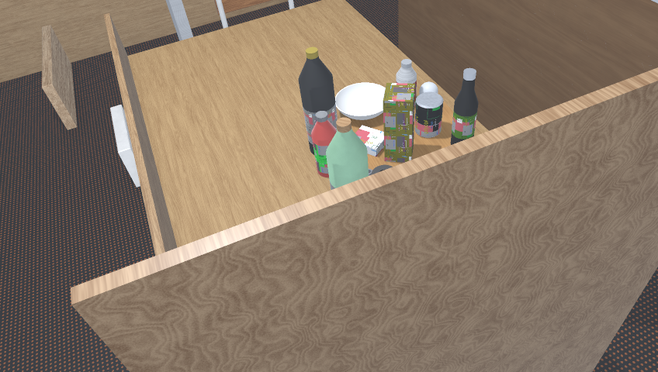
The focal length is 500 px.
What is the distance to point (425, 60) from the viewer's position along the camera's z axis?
7.290 ft

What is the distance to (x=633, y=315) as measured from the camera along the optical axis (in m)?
1.915

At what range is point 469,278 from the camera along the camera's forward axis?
72.5 cm

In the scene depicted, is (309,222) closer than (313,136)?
Yes

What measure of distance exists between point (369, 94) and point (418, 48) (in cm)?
80.4

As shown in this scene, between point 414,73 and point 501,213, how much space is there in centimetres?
88.9

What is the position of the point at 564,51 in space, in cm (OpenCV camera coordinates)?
(67.5, -38.6, 143.3)

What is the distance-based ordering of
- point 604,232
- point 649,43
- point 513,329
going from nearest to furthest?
point 604,232 < point 513,329 < point 649,43

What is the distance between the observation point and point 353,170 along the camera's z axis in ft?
3.420

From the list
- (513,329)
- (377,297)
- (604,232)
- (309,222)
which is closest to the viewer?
(309,222)

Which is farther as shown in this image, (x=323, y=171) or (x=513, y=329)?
(x=323, y=171)

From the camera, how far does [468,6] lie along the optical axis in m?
1.787

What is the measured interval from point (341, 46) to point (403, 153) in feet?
2.170

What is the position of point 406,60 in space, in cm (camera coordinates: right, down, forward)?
(22.5, -36.1, 144.1)

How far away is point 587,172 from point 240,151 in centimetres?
99.9

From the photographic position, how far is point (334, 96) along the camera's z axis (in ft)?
4.249

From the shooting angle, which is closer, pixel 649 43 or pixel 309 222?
pixel 309 222

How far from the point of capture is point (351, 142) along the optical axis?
101.8 centimetres

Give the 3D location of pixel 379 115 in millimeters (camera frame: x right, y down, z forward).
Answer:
(151, -212, 1509)

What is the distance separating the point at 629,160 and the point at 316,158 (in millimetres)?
771

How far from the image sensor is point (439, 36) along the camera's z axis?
2.041 meters

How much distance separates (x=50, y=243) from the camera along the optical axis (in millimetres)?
2483

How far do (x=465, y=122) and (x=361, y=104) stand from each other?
14.65 inches
